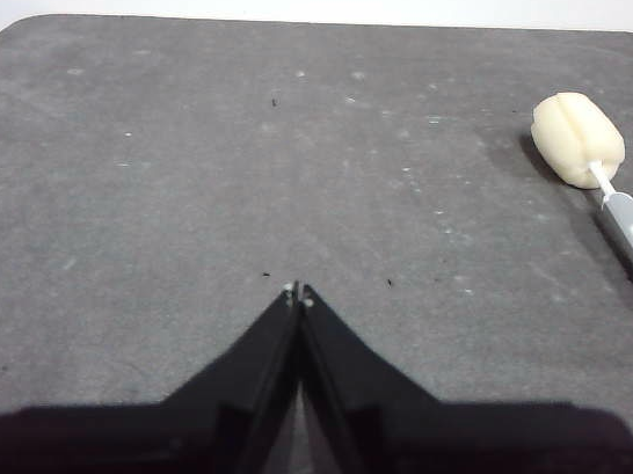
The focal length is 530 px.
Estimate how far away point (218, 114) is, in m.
0.481
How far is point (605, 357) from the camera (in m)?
0.267
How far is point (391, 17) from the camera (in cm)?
73.1
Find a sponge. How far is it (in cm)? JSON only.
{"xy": [574, 135], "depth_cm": 39.3}
